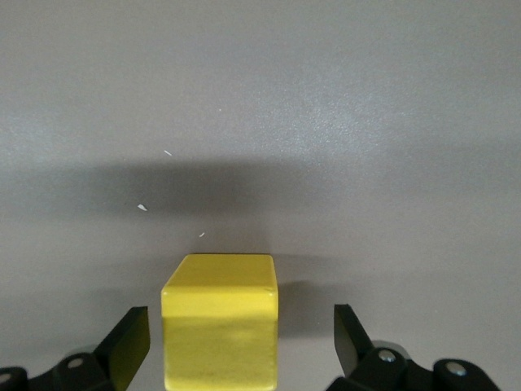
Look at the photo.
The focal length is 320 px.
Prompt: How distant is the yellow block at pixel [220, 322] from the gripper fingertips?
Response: Approximately 39 mm.

